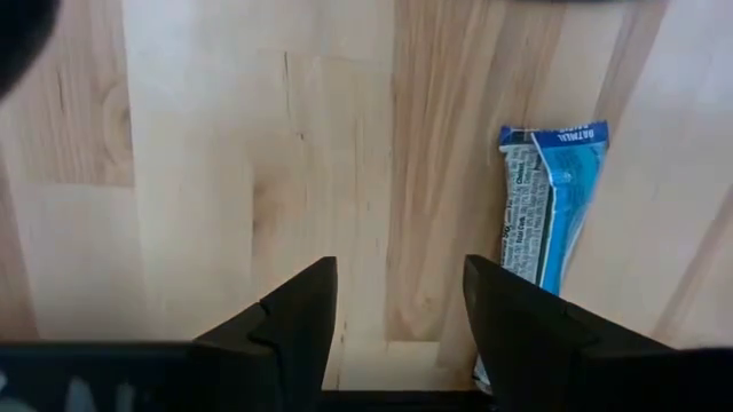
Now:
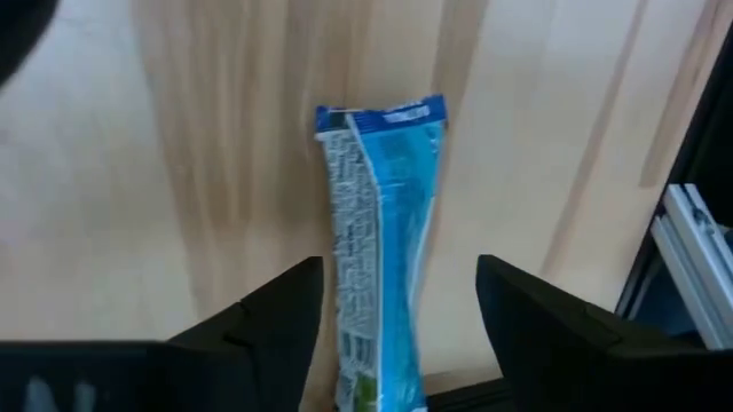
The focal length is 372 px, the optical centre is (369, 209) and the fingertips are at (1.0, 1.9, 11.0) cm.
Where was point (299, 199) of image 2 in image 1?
[476, 196]
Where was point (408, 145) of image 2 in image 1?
[577, 159]
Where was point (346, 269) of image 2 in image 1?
[512, 253]
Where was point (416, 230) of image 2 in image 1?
[575, 226]
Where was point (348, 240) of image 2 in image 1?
[518, 229]
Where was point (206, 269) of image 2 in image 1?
[401, 243]
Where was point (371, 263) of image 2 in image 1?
[536, 249]
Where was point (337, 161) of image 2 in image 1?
[517, 168]
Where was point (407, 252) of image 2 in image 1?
[567, 242]
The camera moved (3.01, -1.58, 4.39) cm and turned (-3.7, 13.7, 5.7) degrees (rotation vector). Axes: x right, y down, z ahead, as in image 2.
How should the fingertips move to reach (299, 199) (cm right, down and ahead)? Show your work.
In image 1: (476, 196)
Lens distortion: small
Corrected for the turn = (476, 196) rotated by (3.7, -13.7, -5.7) degrees = (382, 167)
Shift in x = 382 − 299 = 83 px
Pixels from centre = 382 − 369 = 13 px
Depth = (focal length × move right − pixels from centre × move ahead) / shift = (372 × 3.01 − 13 × 4.39) / 83 = (1119.72 − 57.07) / 83 = 1062.65 / 83 = 12.8 cm
Right of the camera = (x − centre x) × depth / focal length = (299 − 369) × 12.8 / 372 = -2.4 cm
Down from the camera = (y − centre y) × depth / focal length = (199 − 209) × 12.8 / 372 = -0.3 cm
Offset = (right, down, depth) − fingertips = (-2.4, -0.3, 12.8) − (1.0, 1.9, 11.0) = (-3.4, -2.2, 1.8) cm
If I closed now, would that point be between the fingertips? no
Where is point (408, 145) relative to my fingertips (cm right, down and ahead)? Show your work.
In image 1: (577, 159)
Lens distortion: small
Corrected for the turn = (577, 159) rotated by (3.7, -13.7, -5.7) degrees = (468, 125)
Shift in x = 468 − 408 = 60 px
Pixels from centre = 468 − 369 = 99 px
Depth = (focal length × move right − pixels from centre × move ahead) / shift = (372 × 3.01 − 99 × 4.39) / 60 = (1119.72 − 434.61) / 60 = 685.11 / 60 = 11.4 cm
Right of the camera = (x − centre x) × depth / focal length = (408 − 369) × 11.4 / 372 = 1.2 cm
Down from the camera = (y − centre y) × depth / focal length = (145 − 209) × 11.4 / 372 = -2.0 cm
Offset = (right, down, depth) − fingertips = (1.2, -2.0, 11.4) − (1.0, 1.9, 11.0) = (0.2, -3.9, 0.4) cm
If I closed now, would that point be between the fingertips? no
